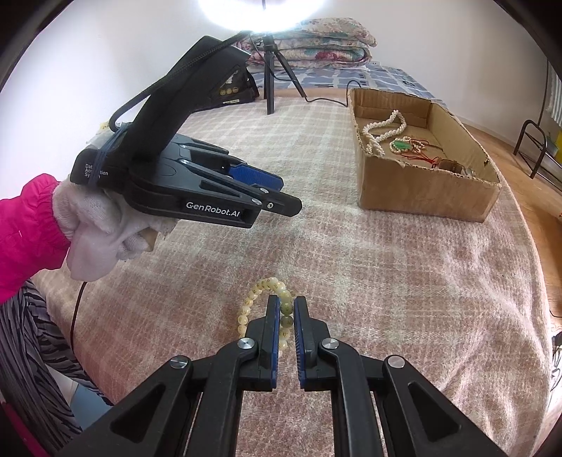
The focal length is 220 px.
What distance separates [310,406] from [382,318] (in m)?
0.083

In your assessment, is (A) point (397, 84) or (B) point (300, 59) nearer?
(A) point (397, 84)

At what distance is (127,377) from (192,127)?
505mm

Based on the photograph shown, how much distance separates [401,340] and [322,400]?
0.071 m

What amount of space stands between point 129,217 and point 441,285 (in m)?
0.237

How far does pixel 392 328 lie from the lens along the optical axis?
0.448ft

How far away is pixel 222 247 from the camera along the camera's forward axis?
20.6cm

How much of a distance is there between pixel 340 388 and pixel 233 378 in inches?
1.31

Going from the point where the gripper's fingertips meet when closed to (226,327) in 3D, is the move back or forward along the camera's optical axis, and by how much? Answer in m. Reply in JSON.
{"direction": "forward", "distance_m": 0.029}

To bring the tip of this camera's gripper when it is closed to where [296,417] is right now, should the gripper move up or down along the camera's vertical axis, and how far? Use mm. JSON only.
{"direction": "down", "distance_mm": 81}

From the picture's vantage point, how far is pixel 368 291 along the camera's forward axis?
159mm

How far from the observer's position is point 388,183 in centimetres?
17.2

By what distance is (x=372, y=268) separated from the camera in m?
0.168

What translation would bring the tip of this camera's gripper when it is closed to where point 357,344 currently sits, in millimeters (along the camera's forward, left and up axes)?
(8, -52, -35)

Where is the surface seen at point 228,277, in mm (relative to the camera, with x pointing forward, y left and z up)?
(185, 48, -29)

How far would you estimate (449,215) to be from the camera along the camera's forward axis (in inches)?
7.06

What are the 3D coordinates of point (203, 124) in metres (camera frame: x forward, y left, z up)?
(0.430, 0.186, 0.283)

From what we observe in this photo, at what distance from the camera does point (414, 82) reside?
69.4 cm

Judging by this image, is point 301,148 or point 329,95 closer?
point 301,148

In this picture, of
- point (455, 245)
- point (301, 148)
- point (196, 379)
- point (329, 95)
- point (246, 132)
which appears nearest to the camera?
point (196, 379)

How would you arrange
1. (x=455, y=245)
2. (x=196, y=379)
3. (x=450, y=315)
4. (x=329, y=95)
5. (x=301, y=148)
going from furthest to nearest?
(x=329, y=95) → (x=301, y=148) → (x=455, y=245) → (x=450, y=315) → (x=196, y=379)

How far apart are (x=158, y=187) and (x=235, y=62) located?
7.5 centimetres

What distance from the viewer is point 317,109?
0.391 m

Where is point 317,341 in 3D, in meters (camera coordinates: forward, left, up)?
(0.081, -0.014, -0.039)

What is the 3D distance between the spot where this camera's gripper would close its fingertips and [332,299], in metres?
0.049

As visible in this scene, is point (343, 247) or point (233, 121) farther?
point (233, 121)

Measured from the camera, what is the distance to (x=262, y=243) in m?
0.201
